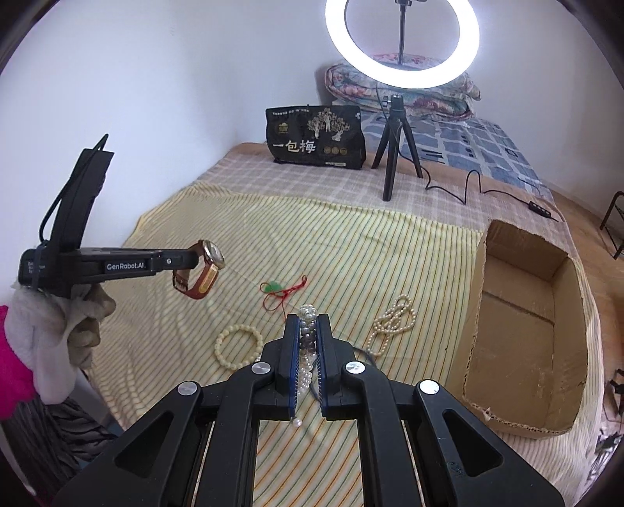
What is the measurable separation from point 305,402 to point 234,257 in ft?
0.76

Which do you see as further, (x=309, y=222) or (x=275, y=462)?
(x=309, y=222)

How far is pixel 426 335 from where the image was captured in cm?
23.3

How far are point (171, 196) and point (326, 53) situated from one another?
3.665 feet

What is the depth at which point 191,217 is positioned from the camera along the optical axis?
1.457ft

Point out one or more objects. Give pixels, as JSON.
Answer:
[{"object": "cardboard box", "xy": [523, 324]}]

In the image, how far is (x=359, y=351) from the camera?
0.770 feet

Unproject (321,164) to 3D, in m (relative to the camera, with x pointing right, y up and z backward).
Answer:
(0.033, 0.220, -0.528)

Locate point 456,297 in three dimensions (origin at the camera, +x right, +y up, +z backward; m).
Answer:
(0.188, -0.049, -0.257)

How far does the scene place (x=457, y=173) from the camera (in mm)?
469

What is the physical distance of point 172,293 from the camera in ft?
1.04

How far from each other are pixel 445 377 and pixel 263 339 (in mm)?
205

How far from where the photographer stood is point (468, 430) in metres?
0.04

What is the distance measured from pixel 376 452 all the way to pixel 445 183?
53.8 cm

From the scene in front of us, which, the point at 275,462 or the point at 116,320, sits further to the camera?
the point at 116,320

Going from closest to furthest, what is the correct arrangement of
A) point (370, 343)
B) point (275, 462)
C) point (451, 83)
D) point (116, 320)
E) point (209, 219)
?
point (275, 462)
point (370, 343)
point (116, 320)
point (209, 219)
point (451, 83)

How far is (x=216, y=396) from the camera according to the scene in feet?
0.21

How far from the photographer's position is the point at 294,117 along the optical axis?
48.7 cm
